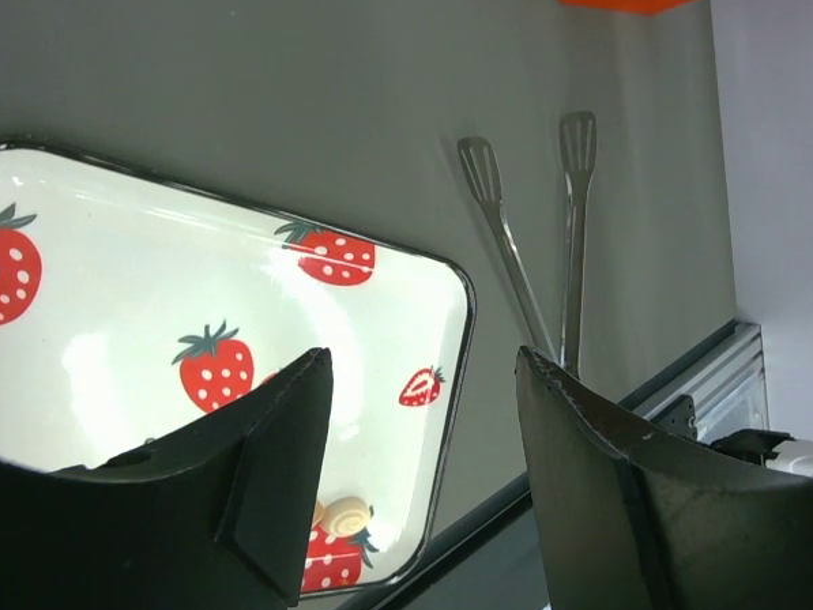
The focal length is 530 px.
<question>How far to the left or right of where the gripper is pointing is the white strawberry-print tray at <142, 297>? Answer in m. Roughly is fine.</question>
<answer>0.17 meters left</answer>
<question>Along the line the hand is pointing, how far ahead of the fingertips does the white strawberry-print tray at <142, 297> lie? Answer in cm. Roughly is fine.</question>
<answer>12 centimeters</answer>
